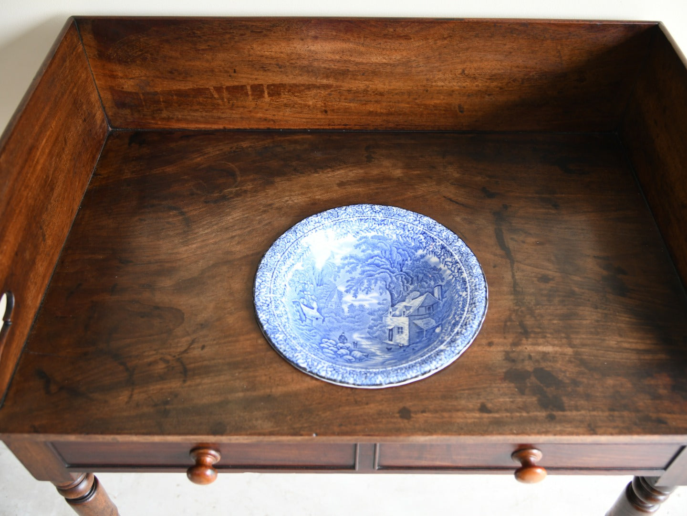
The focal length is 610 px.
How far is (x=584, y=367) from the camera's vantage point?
2.72 feet

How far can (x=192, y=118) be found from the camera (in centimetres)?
117

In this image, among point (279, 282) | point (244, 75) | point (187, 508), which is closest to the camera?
point (279, 282)

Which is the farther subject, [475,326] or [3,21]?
[3,21]

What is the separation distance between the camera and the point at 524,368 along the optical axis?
2.71 feet

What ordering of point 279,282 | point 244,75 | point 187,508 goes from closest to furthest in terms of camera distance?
point 279,282, point 244,75, point 187,508

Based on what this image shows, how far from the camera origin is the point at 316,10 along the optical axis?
1083mm

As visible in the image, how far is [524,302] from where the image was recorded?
0.90 metres

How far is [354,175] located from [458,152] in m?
0.21

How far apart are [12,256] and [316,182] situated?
0.49 metres

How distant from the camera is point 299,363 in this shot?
32.6 inches

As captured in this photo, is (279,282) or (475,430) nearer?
(475,430)

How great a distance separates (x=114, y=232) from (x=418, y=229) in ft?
1.65

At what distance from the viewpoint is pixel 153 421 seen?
780 millimetres

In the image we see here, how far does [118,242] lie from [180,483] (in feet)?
2.56

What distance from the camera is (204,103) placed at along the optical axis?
1146 millimetres

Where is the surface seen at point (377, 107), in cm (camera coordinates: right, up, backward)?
(6, 28, -115)

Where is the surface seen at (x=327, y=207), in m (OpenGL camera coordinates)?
(-0.03, 0.09, -1.03)

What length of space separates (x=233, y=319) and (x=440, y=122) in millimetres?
563

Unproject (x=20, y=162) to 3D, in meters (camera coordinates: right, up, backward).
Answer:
(-0.46, 0.13, -0.86)

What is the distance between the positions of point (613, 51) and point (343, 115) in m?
0.50

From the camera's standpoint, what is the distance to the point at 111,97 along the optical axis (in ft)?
3.74

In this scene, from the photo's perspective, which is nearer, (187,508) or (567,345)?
(567,345)
